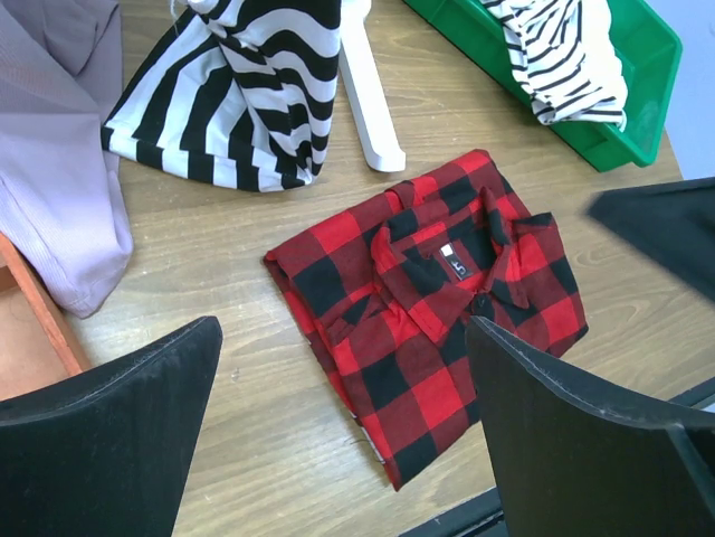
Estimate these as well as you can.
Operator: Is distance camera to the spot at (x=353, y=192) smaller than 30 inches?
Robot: yep
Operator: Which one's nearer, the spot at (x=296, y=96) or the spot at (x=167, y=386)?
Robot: spot at (x=167, y=386)
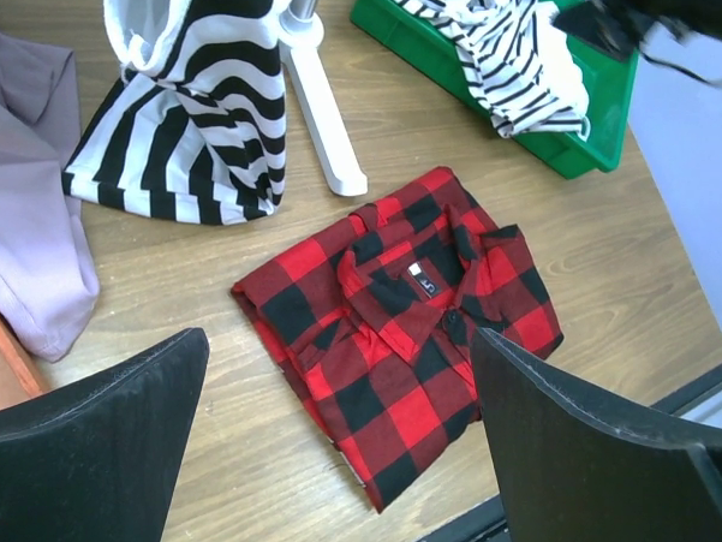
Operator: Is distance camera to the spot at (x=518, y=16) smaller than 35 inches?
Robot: yep
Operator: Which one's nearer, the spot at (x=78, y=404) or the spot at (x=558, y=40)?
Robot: spot at (x=78, y=404)
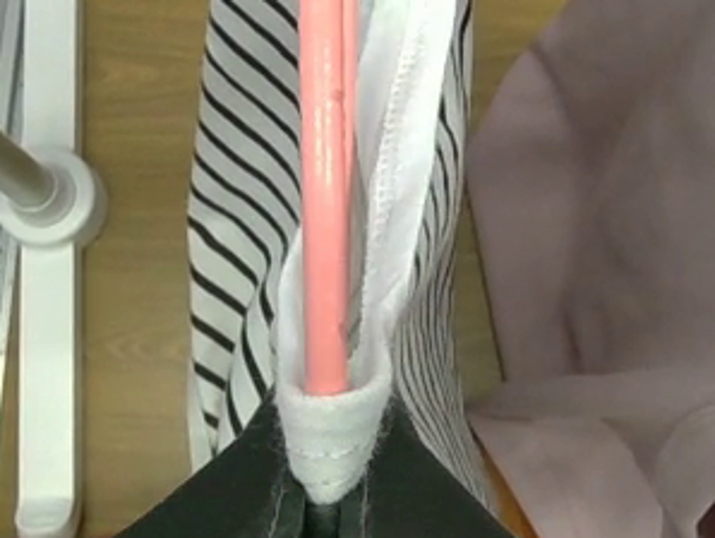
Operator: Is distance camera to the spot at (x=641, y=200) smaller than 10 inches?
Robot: nope
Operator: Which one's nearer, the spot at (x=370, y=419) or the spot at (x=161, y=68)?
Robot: spot at (x=370, y=419)
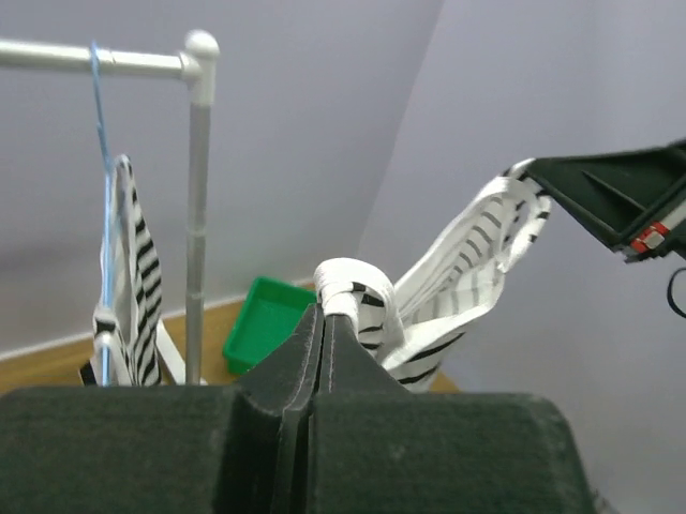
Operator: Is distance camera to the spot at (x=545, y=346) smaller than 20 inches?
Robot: nope
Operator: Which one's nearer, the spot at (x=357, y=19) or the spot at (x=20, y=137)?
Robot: spot at (x=20, y=137)
